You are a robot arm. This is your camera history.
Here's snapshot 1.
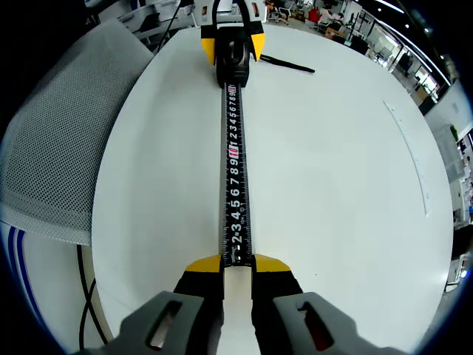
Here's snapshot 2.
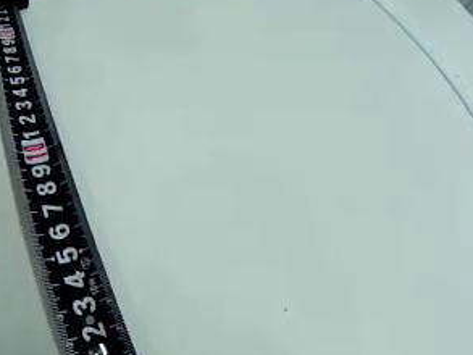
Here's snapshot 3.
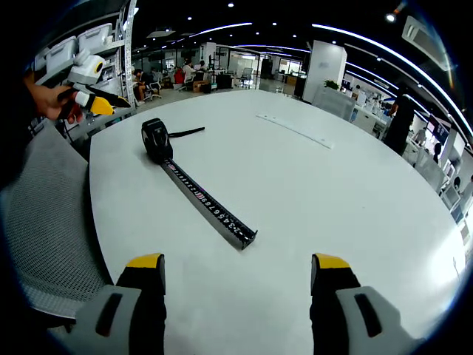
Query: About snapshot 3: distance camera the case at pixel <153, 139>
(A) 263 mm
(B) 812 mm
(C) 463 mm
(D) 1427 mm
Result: A
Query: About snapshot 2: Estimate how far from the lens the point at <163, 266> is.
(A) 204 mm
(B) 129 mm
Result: B
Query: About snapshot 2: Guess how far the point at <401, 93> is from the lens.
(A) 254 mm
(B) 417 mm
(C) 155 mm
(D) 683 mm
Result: A
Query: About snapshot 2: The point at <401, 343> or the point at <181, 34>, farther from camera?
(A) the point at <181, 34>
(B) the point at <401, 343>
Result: A
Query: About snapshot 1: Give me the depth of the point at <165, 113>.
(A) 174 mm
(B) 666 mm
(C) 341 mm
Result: A
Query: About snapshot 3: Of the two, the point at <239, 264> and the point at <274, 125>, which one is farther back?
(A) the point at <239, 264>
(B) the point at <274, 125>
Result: B
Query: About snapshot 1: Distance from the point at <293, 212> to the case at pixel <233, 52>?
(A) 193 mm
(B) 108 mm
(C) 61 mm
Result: A
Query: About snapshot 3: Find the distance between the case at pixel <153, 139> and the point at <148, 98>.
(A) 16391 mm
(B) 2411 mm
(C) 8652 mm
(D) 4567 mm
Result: D
